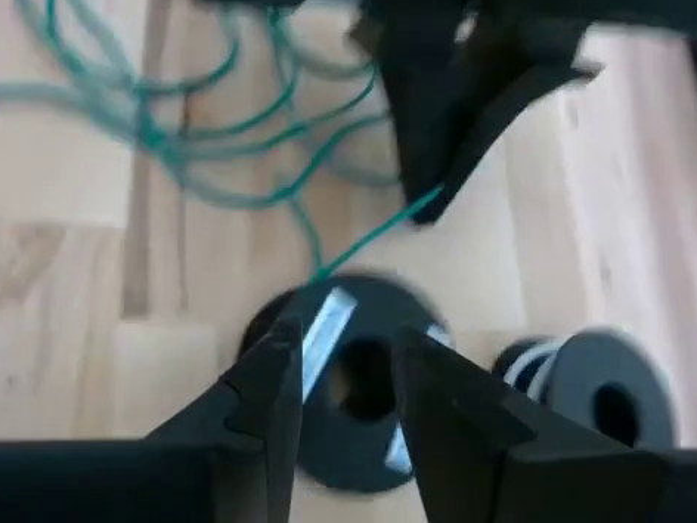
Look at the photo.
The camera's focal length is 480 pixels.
- pointing line of jaws within 5 cm of the spool seen at (584, 374)
[1] Yes [2] No
- 2
- Depth of the spool seen at (584, 374) from the viewer?
[1] 18 cm [2] 8 cm [3] 39 cm [4] 84 cm
- 1
